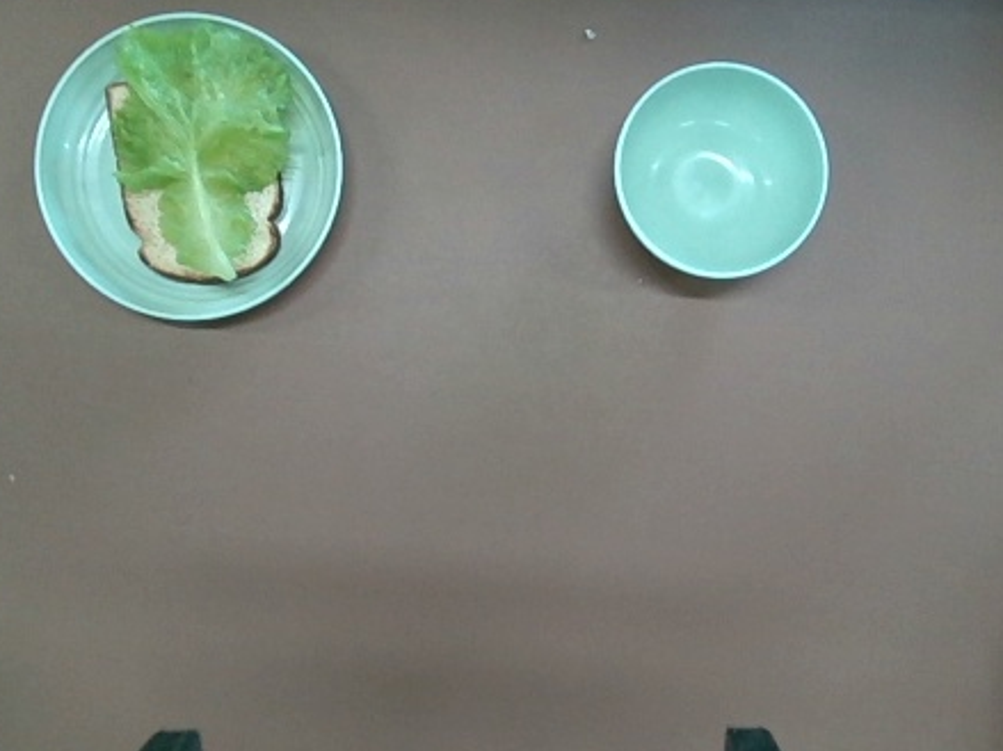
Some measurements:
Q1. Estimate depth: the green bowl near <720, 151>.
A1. Somewhere near 58.1 centimeters.

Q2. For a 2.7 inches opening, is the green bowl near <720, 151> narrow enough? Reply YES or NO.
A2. NO.

